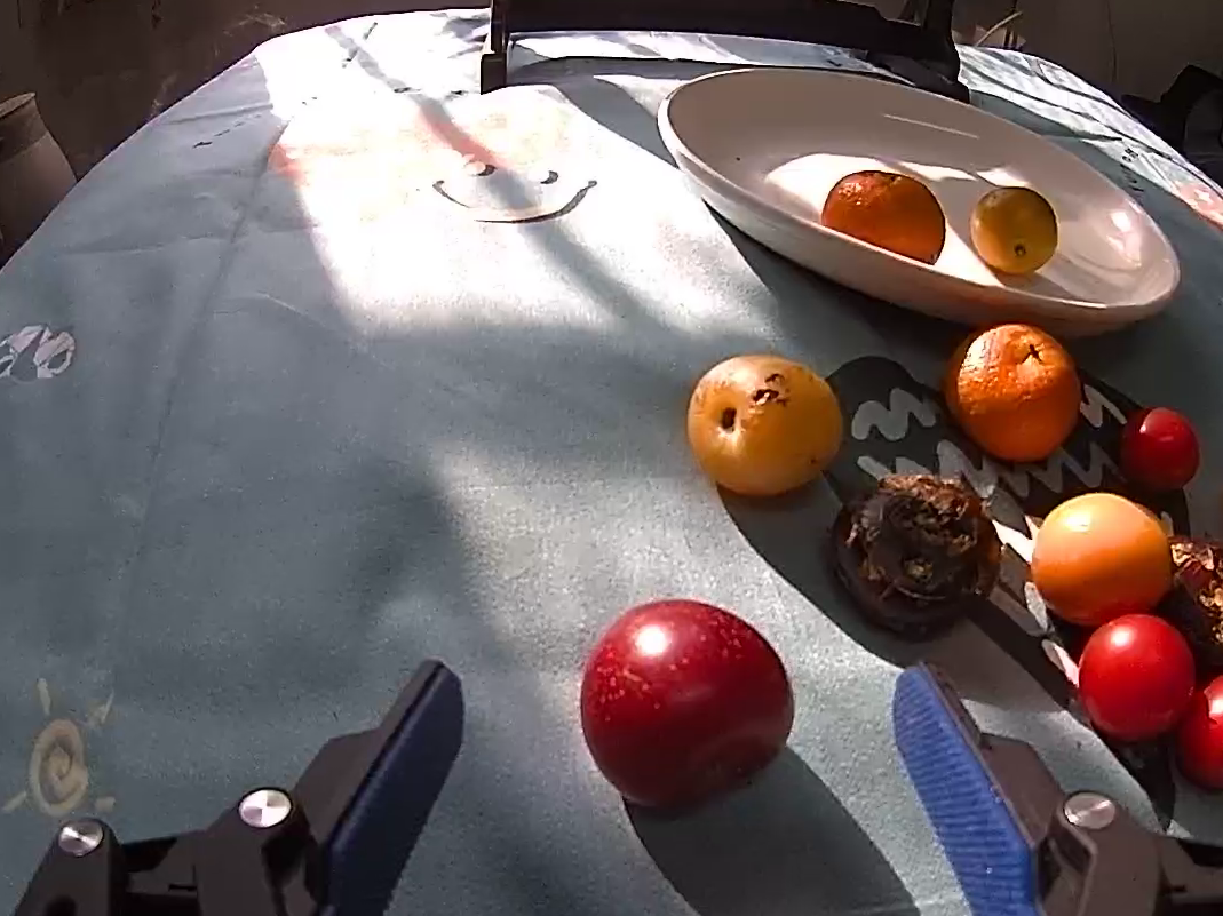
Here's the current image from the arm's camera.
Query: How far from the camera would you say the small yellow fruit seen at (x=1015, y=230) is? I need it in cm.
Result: Roughly 25.3 centimeters from the viewpoint.
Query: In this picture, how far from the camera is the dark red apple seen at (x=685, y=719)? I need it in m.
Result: Around 0.112 meters.
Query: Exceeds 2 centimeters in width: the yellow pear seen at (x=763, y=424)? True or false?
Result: true
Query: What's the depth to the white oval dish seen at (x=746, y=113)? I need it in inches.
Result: That's 13.3 inches.
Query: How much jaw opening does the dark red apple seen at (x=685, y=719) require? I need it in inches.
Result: Best guess: 1.5 inches.
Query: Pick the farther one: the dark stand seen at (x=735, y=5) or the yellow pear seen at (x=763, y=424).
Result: The dark stand is the more distant one.
